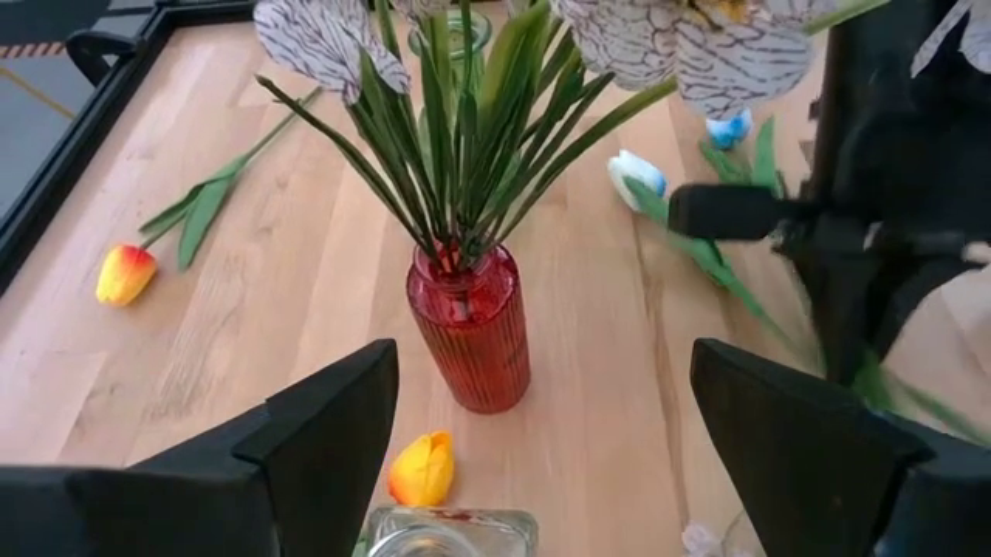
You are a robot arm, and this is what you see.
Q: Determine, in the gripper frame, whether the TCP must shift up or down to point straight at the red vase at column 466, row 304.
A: You'd move down.
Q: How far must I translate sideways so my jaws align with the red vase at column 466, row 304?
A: 2.4 centimetres left or so.
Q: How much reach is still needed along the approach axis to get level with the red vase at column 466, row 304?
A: About 10.5 centimetres along the axis.
